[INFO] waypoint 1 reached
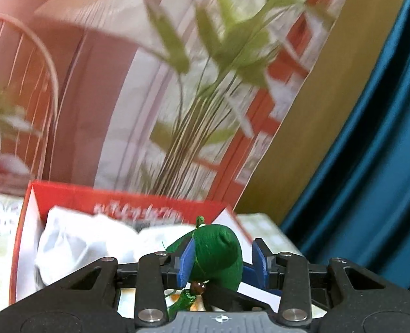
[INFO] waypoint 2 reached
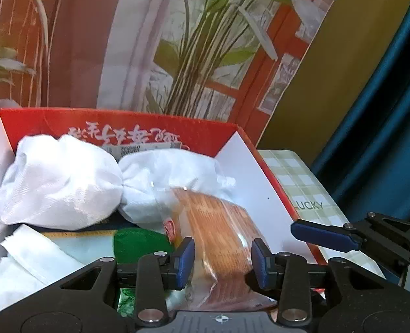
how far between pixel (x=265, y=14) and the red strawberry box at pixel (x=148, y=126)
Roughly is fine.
35 centimetres
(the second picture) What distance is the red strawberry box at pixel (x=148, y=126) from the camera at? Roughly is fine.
28 centimetres
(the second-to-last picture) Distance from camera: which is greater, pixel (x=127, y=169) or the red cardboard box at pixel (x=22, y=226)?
pixel (x=127, y=169)
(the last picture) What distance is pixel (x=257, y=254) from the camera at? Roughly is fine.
11 centimetres
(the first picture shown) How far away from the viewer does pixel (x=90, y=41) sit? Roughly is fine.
42 centimetres
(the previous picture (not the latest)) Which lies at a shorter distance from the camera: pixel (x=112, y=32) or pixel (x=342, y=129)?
pixel (x=112, y=32)
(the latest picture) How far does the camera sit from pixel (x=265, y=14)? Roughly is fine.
41 centimetres
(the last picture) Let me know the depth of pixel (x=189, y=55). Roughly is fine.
45 centimetres
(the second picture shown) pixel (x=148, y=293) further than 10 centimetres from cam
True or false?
false
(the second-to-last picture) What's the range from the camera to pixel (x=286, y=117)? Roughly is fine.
66 centimetres
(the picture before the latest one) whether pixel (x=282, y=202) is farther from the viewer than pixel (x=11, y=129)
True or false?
true
